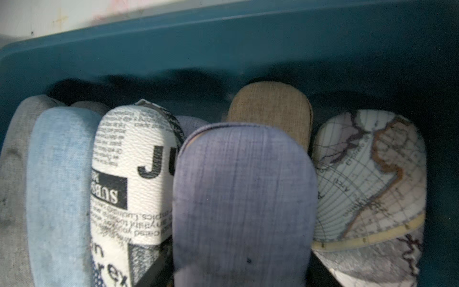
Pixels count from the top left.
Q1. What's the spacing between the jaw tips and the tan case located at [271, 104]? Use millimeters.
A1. About 85 millimeters.

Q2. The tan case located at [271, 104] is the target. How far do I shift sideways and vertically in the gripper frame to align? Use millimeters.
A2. 28 millimeters to the right; 62 millimeters up.

